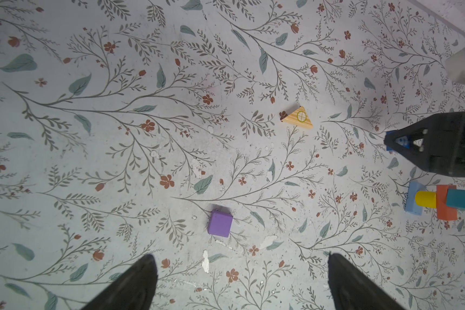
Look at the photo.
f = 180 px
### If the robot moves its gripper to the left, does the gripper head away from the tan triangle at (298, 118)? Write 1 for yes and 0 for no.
1

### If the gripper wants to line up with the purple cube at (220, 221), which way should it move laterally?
Left.

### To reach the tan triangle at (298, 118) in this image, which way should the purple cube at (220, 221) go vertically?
Up.

